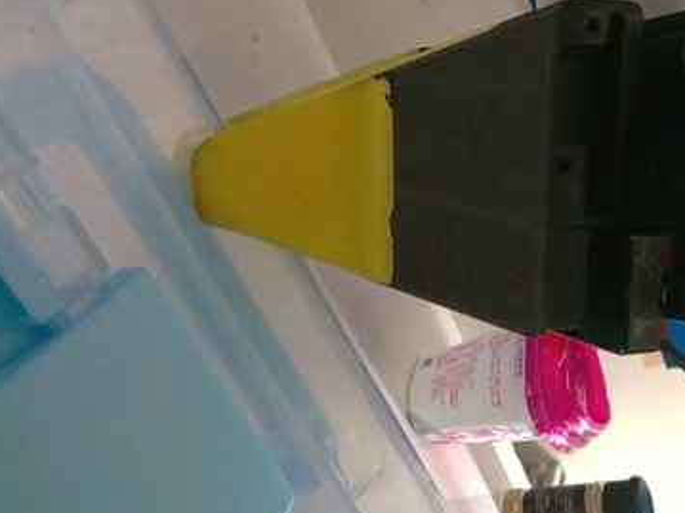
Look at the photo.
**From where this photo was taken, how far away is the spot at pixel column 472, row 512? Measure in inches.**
21.3

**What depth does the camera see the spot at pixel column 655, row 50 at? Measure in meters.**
0.146

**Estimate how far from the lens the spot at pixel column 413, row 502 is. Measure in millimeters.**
477

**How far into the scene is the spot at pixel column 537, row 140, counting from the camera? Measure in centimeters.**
13.3

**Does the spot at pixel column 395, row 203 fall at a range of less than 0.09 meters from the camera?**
No

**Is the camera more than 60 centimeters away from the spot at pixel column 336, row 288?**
No

